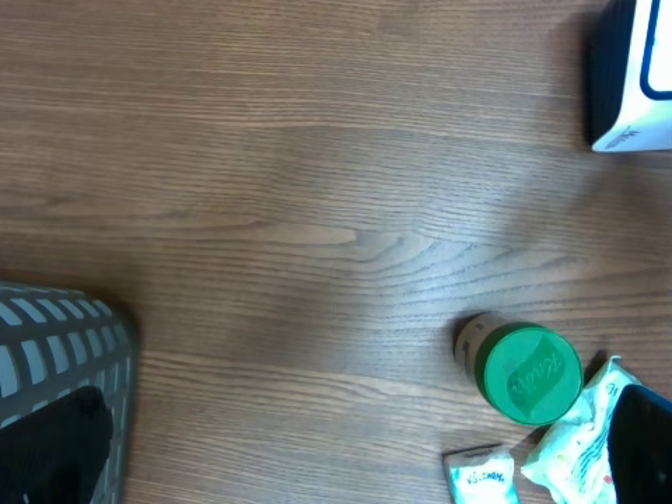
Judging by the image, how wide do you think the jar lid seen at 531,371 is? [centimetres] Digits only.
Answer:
6
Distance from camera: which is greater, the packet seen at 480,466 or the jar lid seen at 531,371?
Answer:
packet
